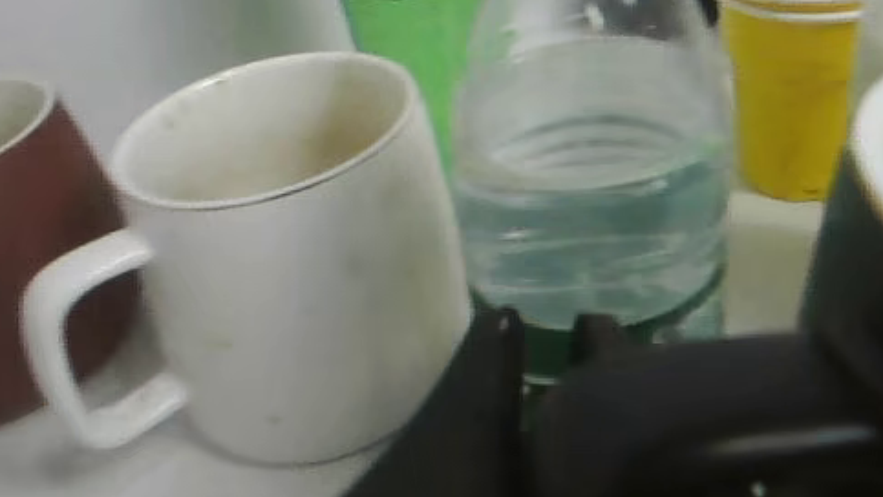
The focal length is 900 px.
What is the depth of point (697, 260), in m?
0.175
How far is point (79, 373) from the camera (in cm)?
28.1
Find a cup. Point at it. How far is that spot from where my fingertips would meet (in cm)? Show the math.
Where the fingertips would meet: pixel (544, 403), depth ≈ 12.0 cm
Cup: pixel (291, 240), depth ≈ 21.4 cm
Forward = object depth − fingertip depth = 21.4 − 12.0 = 9.4 cm
Right of the fingertips ≈ -5.8 cm
Down from the fingertips ≈ -1.1 cm
Total distance = √(forward² + right² + down²) = √(9.4² + (-5.8)² + (-1.1)²) = 11.1 cm
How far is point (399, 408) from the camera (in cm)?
24.4
